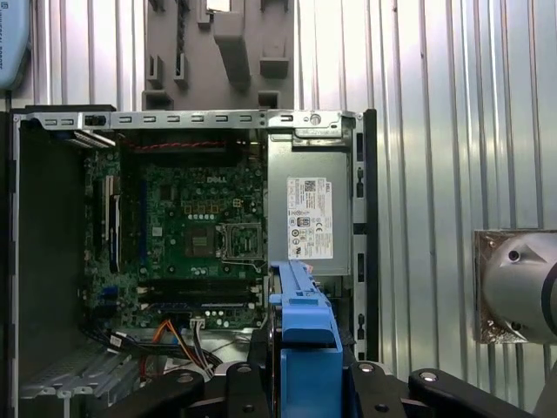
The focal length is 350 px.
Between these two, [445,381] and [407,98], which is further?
[407,98]

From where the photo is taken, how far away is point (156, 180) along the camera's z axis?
469 mm

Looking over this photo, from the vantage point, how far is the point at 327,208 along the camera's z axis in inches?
12.94

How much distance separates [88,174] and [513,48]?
631mm

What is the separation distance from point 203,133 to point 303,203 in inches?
4.54

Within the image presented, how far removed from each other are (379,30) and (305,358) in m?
0.512

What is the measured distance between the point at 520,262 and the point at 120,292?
527 mm

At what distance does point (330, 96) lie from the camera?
0.494 metres

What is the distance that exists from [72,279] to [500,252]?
1.855 ft

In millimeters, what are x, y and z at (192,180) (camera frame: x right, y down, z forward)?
(-113, -44, 469)

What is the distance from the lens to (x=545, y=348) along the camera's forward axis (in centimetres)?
49.2

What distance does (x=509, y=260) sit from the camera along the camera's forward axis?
45.4cm

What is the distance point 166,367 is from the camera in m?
0.417

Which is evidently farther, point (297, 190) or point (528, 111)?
point (528, 111)

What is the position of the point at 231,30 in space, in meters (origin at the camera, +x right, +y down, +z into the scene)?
(-0.045, -0.183, 0.345)

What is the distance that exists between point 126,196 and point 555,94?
0.610 m

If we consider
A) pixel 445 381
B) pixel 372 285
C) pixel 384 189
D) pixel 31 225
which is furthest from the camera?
pixel 384 189

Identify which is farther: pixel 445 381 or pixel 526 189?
pixel 526 189

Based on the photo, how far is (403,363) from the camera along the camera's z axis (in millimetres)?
489

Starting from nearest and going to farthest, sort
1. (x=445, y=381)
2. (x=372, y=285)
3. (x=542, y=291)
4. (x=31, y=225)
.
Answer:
(x=445, y=381) < (x=372, y=285) < (x=31, y=225) < (x=542, y=291)

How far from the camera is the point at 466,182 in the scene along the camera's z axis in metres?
0.494

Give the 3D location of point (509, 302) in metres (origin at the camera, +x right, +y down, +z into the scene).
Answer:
(0.303, 0.116, 0.443)

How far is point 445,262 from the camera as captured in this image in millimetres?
491
